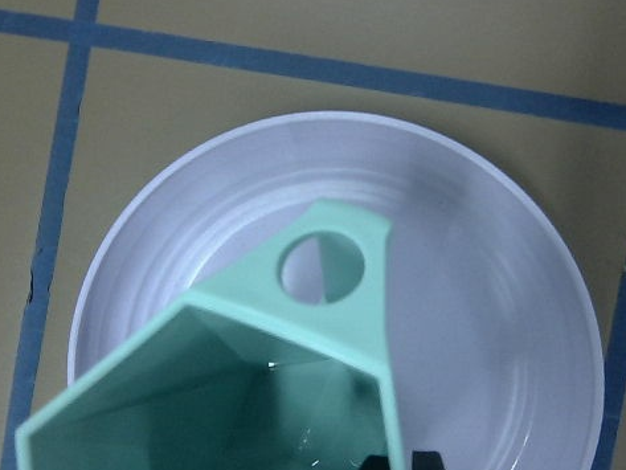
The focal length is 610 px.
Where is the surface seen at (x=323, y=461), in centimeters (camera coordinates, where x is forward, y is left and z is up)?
(23.2, -0.4, -8.7)

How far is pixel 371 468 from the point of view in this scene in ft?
0.471

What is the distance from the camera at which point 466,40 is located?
248 mm

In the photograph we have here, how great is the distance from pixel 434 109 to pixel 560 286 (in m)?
0.086

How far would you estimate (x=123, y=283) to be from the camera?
0.804ft

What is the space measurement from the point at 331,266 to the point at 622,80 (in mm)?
136

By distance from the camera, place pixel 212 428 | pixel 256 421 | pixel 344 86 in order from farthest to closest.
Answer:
pixel 344 86, pixel 256 421, pixel 212 428

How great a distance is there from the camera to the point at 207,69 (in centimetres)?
26.1

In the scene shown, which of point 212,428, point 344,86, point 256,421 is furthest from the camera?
point 344,86

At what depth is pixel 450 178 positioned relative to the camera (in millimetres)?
229

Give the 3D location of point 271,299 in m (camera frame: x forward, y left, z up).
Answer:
(0.165, 0.011, -0.017)

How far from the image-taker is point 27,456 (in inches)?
5.29

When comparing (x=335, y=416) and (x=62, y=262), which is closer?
(x=335, y=416)

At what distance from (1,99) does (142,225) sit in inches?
3.60

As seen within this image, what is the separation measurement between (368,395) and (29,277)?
15.3cm

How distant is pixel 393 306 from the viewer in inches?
9.57

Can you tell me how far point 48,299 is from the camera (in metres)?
0.267

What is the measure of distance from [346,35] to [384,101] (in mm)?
31

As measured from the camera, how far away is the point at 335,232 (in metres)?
0.233

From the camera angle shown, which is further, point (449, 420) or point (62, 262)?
point (62, 262)

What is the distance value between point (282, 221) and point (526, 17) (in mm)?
126

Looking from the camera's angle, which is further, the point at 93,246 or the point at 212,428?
the point at 93,246

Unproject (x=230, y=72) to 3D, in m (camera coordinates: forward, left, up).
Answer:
(0.260, 0.034, 0.067)
